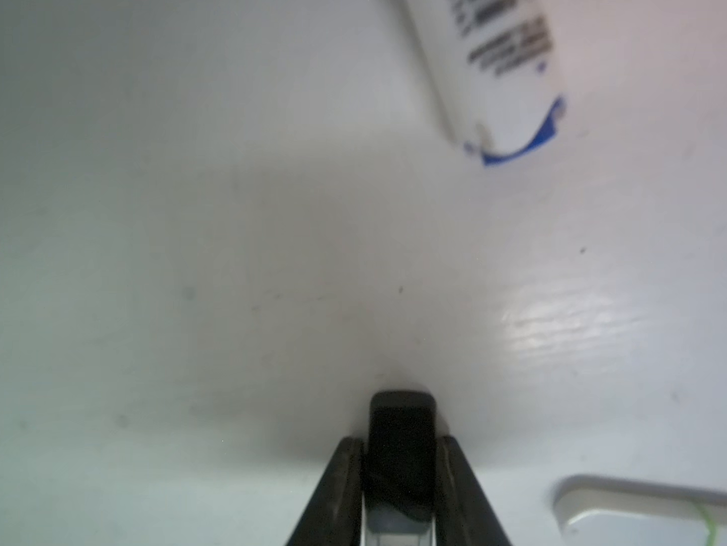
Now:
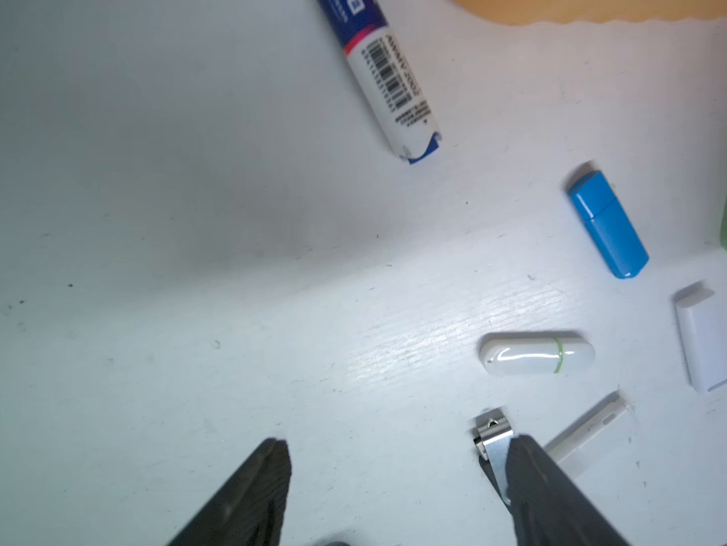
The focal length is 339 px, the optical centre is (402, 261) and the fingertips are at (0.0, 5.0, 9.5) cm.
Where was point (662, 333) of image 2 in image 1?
out of view
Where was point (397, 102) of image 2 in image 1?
[478, 10]
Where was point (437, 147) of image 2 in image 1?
[552, 134]
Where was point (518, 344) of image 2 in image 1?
[630, 509]
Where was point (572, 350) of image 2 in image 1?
out of view
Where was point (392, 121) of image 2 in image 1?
[460, 62]
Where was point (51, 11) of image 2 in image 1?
out of view
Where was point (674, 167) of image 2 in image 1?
out of view
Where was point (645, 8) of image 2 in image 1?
out of view
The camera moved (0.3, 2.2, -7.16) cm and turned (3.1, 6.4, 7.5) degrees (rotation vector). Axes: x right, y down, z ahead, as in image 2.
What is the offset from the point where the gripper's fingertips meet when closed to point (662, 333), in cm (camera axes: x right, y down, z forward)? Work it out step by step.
Match in image 1: out of view, so can't triangulate
Estimated depth ≈ 18.1 cm
Right of the camera ≈ 13.9 cm
Down from the camera ≈ 3.6 cm
Offset = (right, down, depth) - fingertips = (13.9, 3.6, 18.1) - (0.0, 5.0, 9.5) = (13.9, -1.4, 8.6) cm
Between the fingers? no
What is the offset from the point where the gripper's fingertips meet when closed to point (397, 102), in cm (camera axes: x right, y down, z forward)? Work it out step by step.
Match in image 1: (478, 10)
Lens distortion: small
With the camera's turn undone = (478, 10) rotated by (-3.1, -6.4, -7.5) degrees = (407, 35)
Disparity in y = 35 - 102 = -67 px
Pixels from centre = 35 - 261 = -226 px
Depth = (focal length × move down - pixels from centre × move ahead) / disparity = (339 × 2.2 - (-226) × (-7.16)) / (-67) = (745.8 - 1618.16) / (-67) = -872.36 / (-67) = 13.0 cm
Right of the camera ≈ -0.2 cm
Down from the camera ≈ -5.7 cm
Offset = (right, down, depth) - fingertips = (-0.2, -5.7, 13.0) - (0.0, 5.0, 9.5) = (-0.2, -10.7, 3.5) cm
Between the fingers? no
